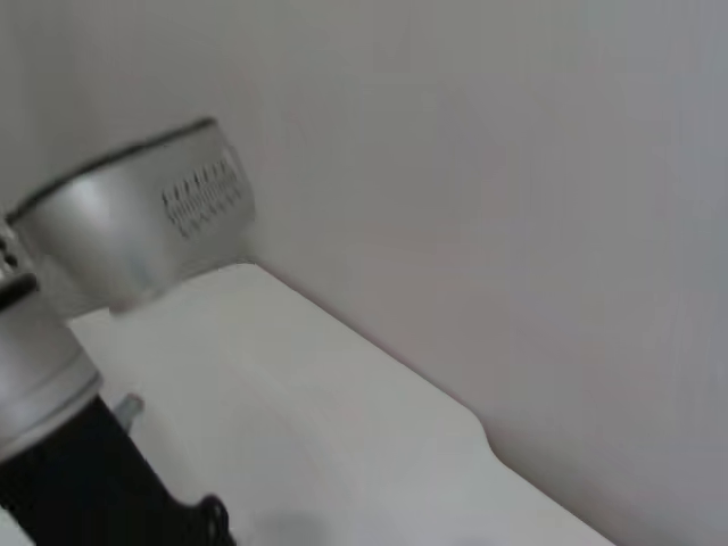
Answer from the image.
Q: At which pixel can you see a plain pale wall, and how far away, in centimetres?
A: column 512, row 171, 43.7cm
